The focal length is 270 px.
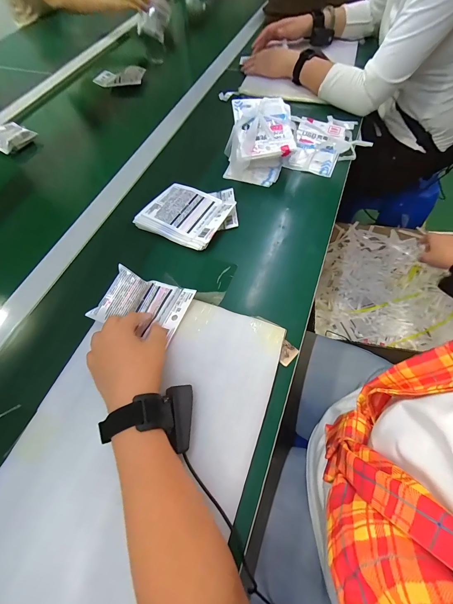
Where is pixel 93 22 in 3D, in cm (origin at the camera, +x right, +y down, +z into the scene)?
(-49.8, -104.2, 101.1)

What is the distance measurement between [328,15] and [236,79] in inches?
12.07

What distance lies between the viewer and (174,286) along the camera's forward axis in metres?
0.413

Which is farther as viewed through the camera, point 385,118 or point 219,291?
point 385,118

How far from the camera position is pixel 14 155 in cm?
65.3

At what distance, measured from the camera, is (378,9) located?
0.742 meters

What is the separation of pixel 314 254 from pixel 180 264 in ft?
0.718

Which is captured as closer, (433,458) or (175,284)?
(433,458)

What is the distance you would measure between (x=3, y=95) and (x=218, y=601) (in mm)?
1220

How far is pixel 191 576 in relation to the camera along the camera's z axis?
0.217 m

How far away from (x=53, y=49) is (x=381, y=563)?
66.25 inches

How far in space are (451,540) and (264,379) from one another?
0.697 feet

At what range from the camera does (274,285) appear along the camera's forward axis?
41.8 cm

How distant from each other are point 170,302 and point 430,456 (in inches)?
12.95

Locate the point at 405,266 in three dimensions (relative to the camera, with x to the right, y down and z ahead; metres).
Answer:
(0.663, -0.132, 1.001)

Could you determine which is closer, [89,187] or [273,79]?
[273,79]

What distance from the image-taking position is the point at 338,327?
3.182ft

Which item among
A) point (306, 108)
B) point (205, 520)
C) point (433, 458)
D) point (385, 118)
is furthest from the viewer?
point (385, 118)

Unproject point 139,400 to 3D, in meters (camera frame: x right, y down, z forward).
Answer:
(-0.087, 0.098, 0.269)

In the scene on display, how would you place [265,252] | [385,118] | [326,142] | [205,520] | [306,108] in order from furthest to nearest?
[385,118]
[306,108]
[326,142]
[265,252]
[205,520]

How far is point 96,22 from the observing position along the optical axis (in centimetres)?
100.7

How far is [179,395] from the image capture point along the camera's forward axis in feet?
1.040

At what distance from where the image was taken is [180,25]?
123.4 centimetres
